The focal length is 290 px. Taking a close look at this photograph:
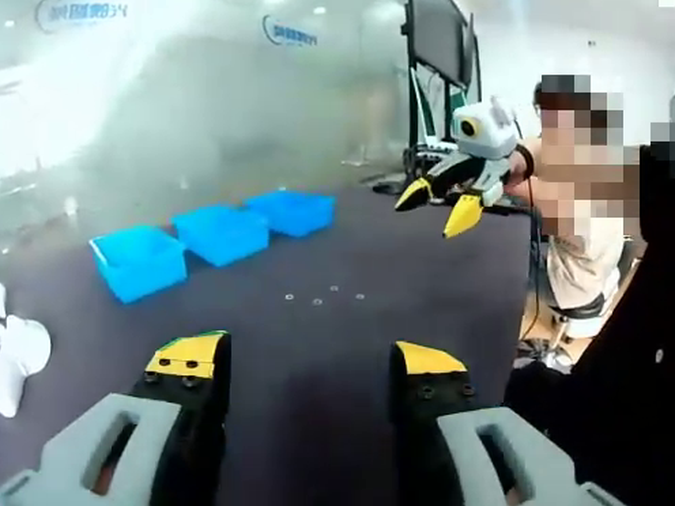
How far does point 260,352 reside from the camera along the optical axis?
10.06 inches

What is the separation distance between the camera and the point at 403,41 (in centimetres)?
125.7

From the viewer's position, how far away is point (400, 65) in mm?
1282

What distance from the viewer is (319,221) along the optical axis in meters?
0.574

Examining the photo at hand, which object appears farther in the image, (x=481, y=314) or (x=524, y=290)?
(x=524, y=290)

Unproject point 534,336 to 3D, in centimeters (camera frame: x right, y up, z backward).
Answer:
(102.5, -46.6, -119.9)

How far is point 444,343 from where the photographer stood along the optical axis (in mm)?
266

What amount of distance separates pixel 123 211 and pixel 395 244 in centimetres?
58.7

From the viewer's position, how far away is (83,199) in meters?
0.424

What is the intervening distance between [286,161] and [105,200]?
0.560 meters

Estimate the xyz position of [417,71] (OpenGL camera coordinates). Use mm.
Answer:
(255, 540, -724)

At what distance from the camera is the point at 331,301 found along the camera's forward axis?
0.343 m

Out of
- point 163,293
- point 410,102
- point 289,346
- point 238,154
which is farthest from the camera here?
point 410,102

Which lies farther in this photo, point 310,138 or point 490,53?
point 490,53

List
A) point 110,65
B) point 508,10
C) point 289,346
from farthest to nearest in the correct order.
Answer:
point 508,10 → point 110,65 → point 289,346

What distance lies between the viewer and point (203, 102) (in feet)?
1.923

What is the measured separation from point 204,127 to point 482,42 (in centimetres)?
327.0

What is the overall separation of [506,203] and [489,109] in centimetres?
50.0

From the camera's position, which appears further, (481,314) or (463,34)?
(463,34)

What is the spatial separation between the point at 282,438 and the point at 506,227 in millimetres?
614

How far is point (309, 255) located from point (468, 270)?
0.834 ft

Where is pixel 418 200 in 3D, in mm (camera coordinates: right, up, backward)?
(107, 67, -363)

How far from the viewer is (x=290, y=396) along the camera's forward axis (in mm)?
210
